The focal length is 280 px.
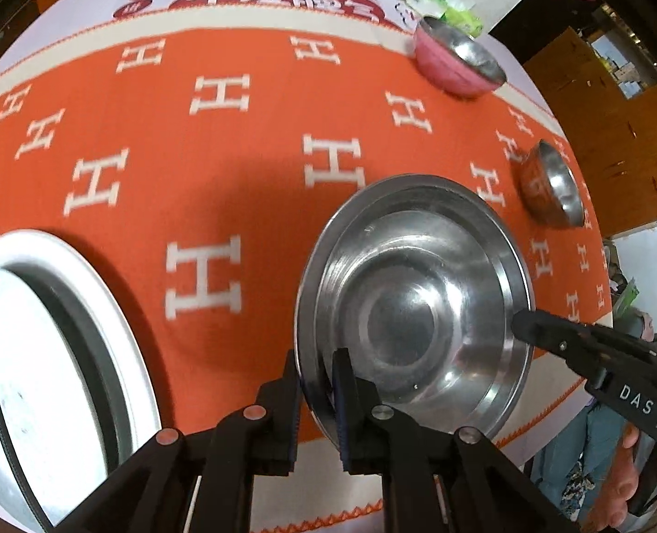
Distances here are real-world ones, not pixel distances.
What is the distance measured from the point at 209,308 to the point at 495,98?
0.480 metres

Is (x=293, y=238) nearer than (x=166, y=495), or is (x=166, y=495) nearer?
(x=166, y=495)

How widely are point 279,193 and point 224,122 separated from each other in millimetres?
73

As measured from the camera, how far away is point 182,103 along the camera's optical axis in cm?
17.1

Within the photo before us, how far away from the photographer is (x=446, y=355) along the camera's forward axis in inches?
6.63

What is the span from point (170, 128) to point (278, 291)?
0.144 metres

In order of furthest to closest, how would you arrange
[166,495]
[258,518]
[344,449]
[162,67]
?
[162,67], [258,518], [344,449], [166,495]

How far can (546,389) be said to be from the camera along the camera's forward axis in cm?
23.2

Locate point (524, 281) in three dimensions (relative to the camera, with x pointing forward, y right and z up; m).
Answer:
(0.146, 0.123, -0.007)

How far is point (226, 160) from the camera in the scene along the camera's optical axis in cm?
17.2

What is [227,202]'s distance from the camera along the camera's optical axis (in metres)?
0.167

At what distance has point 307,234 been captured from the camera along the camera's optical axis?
0.179 m

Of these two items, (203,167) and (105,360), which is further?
(203,167)

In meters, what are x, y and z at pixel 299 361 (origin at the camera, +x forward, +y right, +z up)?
(0.099, -0.010, -0.035)

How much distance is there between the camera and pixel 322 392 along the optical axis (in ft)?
0.328

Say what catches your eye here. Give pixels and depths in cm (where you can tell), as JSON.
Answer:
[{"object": "large steel basin", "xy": [410, 306], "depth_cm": 16.9}, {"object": "white plate", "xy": [38, 357]}]

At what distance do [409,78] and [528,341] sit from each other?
28.9cm

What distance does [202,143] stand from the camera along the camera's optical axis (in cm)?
17.0
